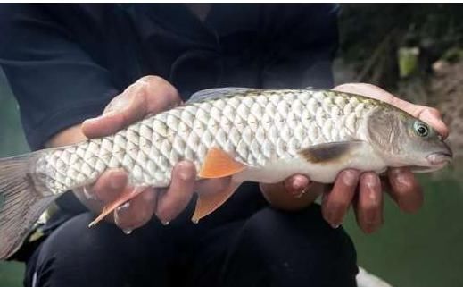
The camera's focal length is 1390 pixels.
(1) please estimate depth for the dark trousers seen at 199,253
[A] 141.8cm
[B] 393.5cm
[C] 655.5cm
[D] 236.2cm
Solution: A
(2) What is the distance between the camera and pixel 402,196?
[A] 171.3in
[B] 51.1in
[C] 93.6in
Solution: B
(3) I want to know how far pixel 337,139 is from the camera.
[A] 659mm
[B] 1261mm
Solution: B
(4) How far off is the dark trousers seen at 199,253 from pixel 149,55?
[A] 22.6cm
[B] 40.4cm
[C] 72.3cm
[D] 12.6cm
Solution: A
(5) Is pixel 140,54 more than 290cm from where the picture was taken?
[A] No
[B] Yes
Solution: A
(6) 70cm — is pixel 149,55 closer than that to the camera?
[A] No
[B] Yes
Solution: A
